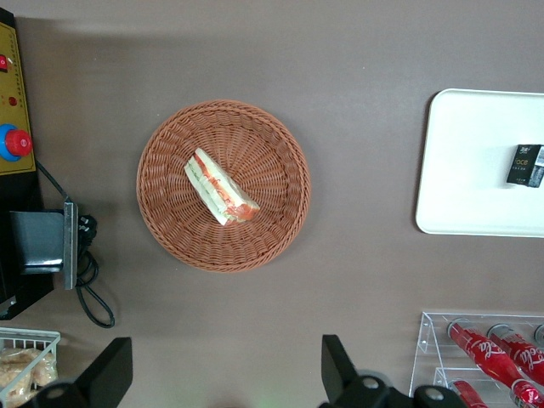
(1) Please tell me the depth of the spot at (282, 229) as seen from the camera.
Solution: 0.589m.
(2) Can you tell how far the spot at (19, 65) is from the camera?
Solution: 0.539m.
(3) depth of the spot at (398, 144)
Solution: 0.603m.
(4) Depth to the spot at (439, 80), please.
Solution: 0.584m.
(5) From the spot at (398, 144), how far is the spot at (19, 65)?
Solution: 0.660m.
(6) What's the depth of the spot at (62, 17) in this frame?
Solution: 0.551m.
